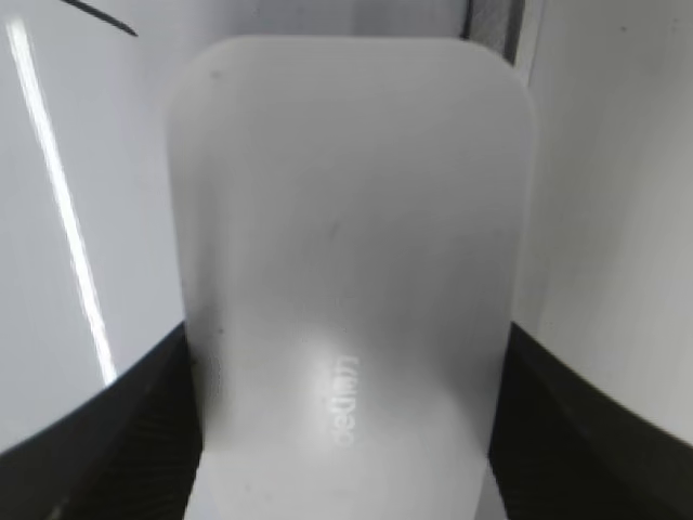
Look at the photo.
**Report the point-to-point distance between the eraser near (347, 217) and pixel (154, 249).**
~11.0 centimeters

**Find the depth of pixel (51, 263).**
Maybe 18.9 centimeters.

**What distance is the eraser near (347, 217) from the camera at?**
Around 9.6 centimeters.

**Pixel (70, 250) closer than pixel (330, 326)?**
No

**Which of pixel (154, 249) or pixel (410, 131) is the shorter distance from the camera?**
That would be pixel (410, 131).

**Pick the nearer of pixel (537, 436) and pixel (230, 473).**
It's pixel (537, 436).

